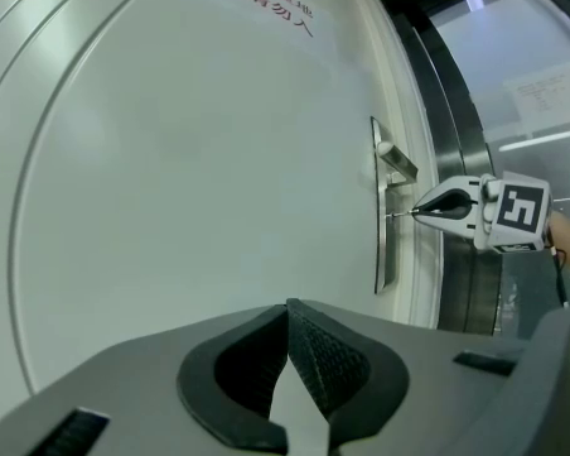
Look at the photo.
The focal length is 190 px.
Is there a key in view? yep
